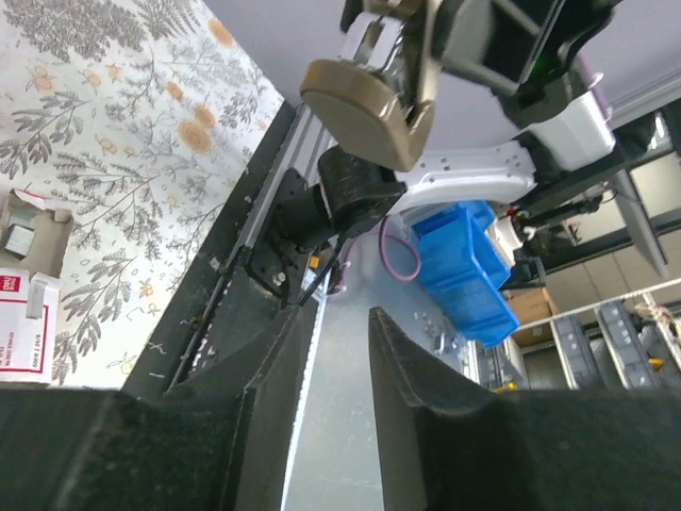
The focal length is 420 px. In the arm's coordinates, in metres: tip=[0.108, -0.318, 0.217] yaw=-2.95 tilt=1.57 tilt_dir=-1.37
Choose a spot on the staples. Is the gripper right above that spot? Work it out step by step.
Staples: pixel (35, 300)
Going straight down, the gripper lands at: (72, 428)
Error right in the image ~ -0.054 m
Error up in the image ~ 0.057 m
Image right, in the arm's axes = (cos(yaw), sin(yaw)) = (cos(-2.95), sin(-2.95)) = (-0.982, -0.190)
Image up, in the arm's axes = (-sin(yaw), cos(yaw)) = (0.190, -0.982)
Move = error right * image right + error up * image up = -0.054 * (-0.982, -0.190) + 0.057 * (0.190, -0.982) = (0.064, -0.046) m
Goal = tip + move = (0.108, -0.318) + (0.064, -0.046) = (0.172, -0.364) m
Distance to move = sqrt(0.064**2 + (-0.046)**2) = 0.079 m
Lined up (within 0.02 m)? 0.079 >= 0.02, so no
